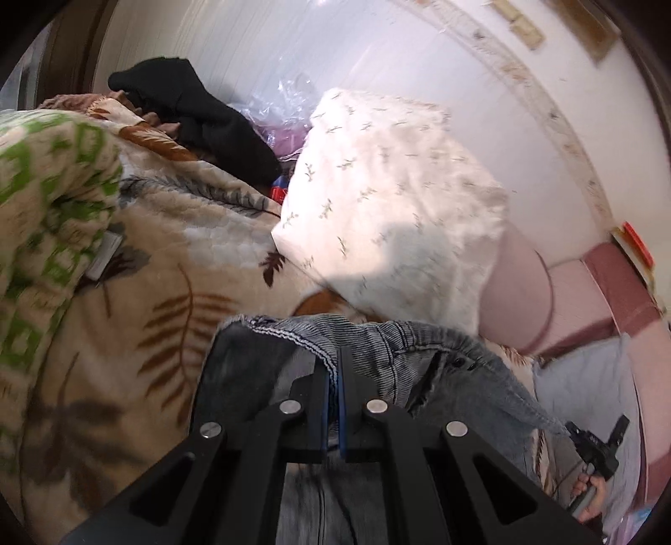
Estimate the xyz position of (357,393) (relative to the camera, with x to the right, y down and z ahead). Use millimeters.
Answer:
(9, 35, 81)

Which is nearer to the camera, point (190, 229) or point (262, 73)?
point (190, 229)

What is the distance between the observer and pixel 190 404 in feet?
0.603

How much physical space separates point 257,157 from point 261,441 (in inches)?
14.52

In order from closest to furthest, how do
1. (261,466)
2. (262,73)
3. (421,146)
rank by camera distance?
(261,466) < (421,146) < (262,73)

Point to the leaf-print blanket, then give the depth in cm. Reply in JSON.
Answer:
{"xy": [159, 260], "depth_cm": 24.2}

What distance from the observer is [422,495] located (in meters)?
0.040

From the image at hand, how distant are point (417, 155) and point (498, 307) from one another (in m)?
0.384

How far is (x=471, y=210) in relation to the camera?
1.207ft

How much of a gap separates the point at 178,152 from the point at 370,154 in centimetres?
26.0

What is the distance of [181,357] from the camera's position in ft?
0.673

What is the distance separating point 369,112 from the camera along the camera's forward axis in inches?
12.46

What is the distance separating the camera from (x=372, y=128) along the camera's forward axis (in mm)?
302

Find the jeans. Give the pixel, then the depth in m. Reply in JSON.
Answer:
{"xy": [403, 348], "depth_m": 0.138}

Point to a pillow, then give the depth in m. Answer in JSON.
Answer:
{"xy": [390, 218], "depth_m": 0.309}

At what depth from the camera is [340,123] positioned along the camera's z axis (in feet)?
1.000

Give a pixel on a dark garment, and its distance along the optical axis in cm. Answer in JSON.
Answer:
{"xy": [201, 122], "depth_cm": 28.5}

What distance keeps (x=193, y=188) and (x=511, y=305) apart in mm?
665

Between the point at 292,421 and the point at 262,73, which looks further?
the point at 262,73

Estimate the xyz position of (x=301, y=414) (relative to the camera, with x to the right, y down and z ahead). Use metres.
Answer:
(-0.009, 0.038, 0.071)

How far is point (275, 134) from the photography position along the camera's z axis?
1.167ft
